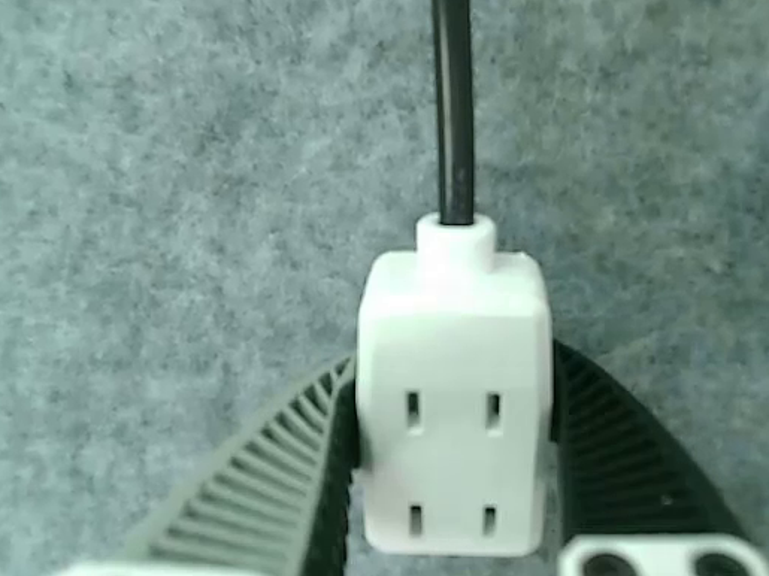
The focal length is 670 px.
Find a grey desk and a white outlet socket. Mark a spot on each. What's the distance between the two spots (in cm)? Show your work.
Grey desk: pixel (164, 114), depth ≈ 13.2 cm
White outlet socket: pixel (454, 429), depth ≈ 10.4 cm
Difference in the image plane ≈ 7.9 cm
Depth difference = 13.2 - 10.4 = 2.8 cm
Total distance = √(difference in the image plane² + depth difference²) = √(7.9² + 2.8²) = 8.4 cm
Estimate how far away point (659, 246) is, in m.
0.141
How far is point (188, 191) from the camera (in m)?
0.134
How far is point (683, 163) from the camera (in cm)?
14.0
